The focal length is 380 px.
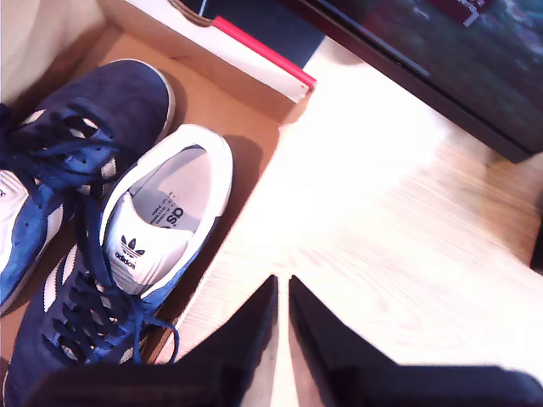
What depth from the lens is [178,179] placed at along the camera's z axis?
0.306 m

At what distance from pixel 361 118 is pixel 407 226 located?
0.401 ft

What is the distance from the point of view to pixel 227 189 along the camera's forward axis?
285 millimetres

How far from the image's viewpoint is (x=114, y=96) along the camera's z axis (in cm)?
31.3

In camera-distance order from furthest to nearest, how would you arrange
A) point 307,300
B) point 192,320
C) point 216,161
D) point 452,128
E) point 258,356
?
point 452,128, point 192,320, point 216,161, point 307,300, point 258,356

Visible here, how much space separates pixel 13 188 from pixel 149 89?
130mm

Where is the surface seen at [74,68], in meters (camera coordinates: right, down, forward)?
(-0.191, -0.128, 0.367)

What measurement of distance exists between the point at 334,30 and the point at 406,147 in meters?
0.174

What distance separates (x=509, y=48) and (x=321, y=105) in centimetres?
19.6

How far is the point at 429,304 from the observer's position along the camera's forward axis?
0.384 metres

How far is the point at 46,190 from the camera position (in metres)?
0.278

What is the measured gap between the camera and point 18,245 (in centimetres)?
29.3

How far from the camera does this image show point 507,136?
28.0 cm

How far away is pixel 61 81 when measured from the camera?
362 mm

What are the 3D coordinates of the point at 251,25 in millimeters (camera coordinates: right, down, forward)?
(-25, -182, 394)

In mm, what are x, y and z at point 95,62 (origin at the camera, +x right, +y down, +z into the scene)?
(-173, -135, 371)

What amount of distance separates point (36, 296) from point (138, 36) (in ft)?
0.807

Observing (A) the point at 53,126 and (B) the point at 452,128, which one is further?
(B) the point at 452,128

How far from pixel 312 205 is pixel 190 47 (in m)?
0.181

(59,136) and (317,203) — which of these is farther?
(317,203)

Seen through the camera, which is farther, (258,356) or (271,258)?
(271,258)

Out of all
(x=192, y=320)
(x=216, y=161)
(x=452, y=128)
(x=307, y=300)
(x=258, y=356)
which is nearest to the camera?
(x=258, y=356)

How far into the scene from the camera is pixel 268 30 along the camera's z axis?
0.397 meters
